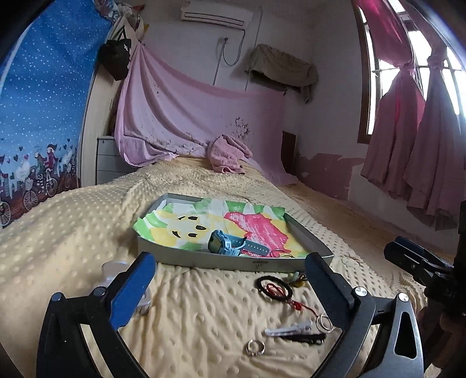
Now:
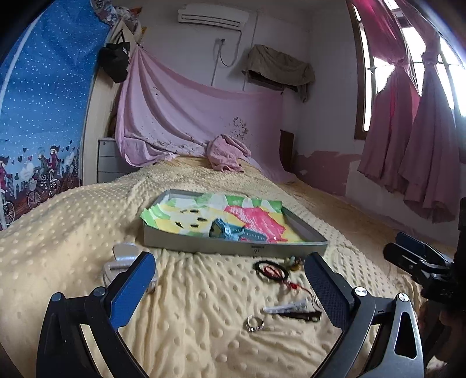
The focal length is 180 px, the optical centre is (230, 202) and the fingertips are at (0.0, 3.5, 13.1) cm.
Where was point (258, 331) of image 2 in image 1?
[259, 356]
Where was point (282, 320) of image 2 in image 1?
[284, 343]
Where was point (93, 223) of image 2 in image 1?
[84, 232]
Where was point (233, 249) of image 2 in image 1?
[234, 263]
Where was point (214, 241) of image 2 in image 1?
[213, 256]
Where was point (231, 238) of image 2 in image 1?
[232, 252]
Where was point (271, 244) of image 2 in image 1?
[274, 258]
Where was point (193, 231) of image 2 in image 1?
[191, 242]
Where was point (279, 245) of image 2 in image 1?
[283, 259]
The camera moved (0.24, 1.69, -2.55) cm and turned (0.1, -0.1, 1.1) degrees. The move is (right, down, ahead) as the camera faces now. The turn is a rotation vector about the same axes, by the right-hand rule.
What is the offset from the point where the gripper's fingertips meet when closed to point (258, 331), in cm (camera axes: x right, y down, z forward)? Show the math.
Match in image 1: (259, 356)
Lens distortion: too large to triangulate
Depth by eye ≈ 15.8 cm
Right of the camera ≈ 3.1 cm
Down from the camera ≈ 14.2 cm
From the fingertips = (right, down, depth) − fingertips = (3.1, 14.2, 15.8) − (0.0, 3.5, 13.1) = (3.1, 10.7, 2.7) cm
If I closed now, would that point be between the fingertips? no
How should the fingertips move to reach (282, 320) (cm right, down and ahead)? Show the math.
Match in image 1: (284, 343)
Lens distortion: too large to triangulate
Depth by eye ≈ 16.8 cm
Right of the camera ≈ 6.0 cm
Down from the camera ≈ 13.5 cm
From the fingertips = (right, down, depth) − fingertips = (6.0, 13.5, 16.8) − (0.0, 3.5, 13.1) = (6.0, 10.0, 3.7) cm
If I closed now, would that point be between the fingertips? no
